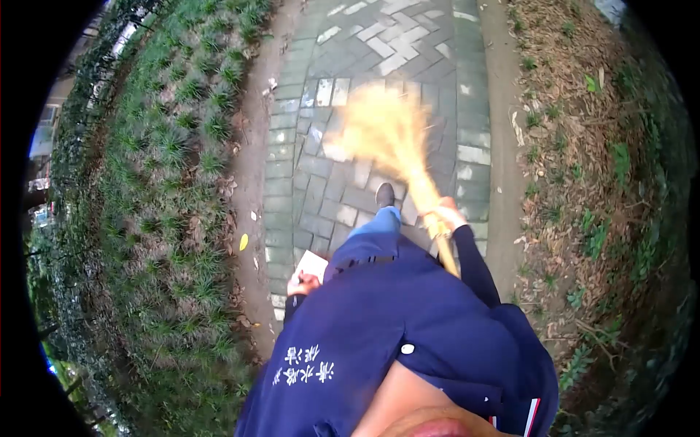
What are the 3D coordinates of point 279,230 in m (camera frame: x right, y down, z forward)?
(-0.627, 0.016, 1.543)

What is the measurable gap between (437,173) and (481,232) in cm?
47.5

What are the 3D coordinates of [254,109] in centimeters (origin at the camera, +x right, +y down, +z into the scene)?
(-97.0, -103.2, 157.2)

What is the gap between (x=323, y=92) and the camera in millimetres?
1395

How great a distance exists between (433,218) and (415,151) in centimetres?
30.7

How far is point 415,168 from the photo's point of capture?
710 mm

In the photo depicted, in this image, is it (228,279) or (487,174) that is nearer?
(487,174)

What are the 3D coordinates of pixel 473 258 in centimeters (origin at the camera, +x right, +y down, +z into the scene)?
(25.7, 7.4, 48.6)

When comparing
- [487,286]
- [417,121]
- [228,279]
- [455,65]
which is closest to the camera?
[487,286]

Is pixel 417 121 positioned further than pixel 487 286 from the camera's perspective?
Yes

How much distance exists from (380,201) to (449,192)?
429mm

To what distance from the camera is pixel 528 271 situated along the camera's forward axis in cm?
133.7

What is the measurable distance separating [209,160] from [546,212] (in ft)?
8.269

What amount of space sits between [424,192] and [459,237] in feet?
0.615

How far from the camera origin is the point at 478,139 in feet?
4.059

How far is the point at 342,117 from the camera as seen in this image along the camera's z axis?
1357mm

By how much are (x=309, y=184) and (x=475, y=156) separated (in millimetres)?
1094

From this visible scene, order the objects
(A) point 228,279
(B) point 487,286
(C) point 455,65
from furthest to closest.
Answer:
(A) point 228,279 → (C) point 455,65 → (B) point 487,286

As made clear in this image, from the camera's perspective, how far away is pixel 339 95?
136.7 centimetres

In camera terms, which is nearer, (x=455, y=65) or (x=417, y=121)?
(x=417, y=121)

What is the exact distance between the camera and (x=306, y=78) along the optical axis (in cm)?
143.0

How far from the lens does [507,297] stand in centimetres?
142.9

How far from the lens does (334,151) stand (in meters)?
1.376
